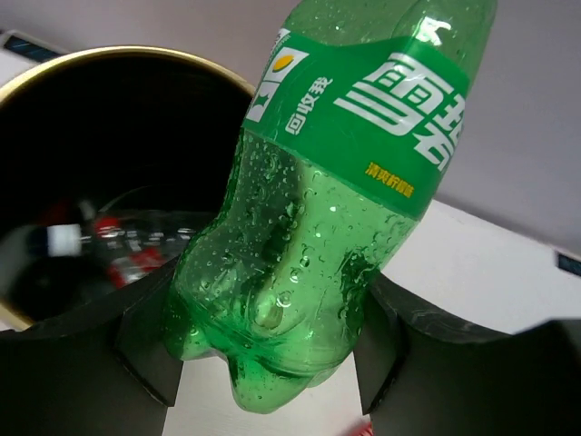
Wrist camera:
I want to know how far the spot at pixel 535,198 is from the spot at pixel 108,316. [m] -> 0.630 m
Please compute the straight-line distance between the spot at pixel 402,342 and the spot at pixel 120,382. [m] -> 0.065 m
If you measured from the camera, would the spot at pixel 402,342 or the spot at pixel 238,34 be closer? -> the spot at pixel 402,342
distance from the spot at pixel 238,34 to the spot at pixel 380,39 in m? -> 0.399 m
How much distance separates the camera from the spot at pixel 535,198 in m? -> 0.541 m
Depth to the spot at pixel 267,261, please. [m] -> 0.092 m
